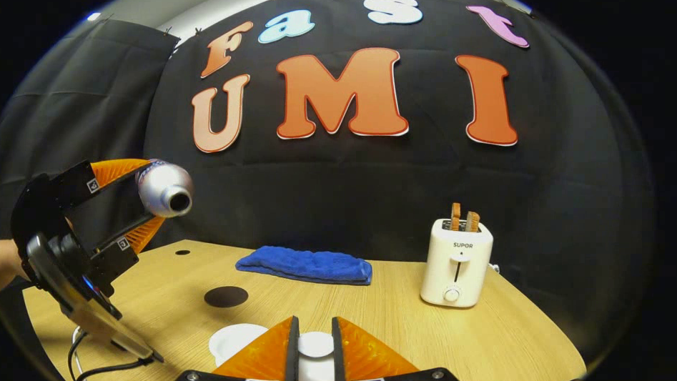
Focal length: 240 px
the spot at pixel x=297, y=159 distance from viewpoint: 65 cm
the spot at pixel x=328, y=78 z distance from camera: 59 cm
estimated depth of the spot at pixel x=475, y=94: 45 cm
the spot at pixel x=385, y=133/the spot at pixel x=216, y=89 farther from lens: The spot at pixel x=216, y=89
the spot at pixel x=303, y=73 distance from lens: 62 cm
range to the spot at pixel x=319, y=175: 63 cm
